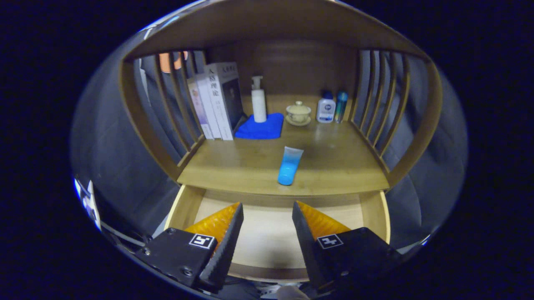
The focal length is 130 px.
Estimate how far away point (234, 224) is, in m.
0.097
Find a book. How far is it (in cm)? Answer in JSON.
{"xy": [221, 71], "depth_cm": 25.8}
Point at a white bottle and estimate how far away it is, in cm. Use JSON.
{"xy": [327, 103], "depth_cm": 38.5}
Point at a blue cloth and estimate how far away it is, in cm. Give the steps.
Position in the image: (265, 130)
Opposite edges: (239, 127), (281, 125)
Size in the image = √((281 - 239)² + (127 - 125)²) = 42 px
Physical size ≈ 13.3 cm
Depth = focal length · physical size / size in the image = 130 · 13.3 / 42 = 41.2 cm
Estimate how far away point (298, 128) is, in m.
0.424
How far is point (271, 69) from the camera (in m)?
0.350
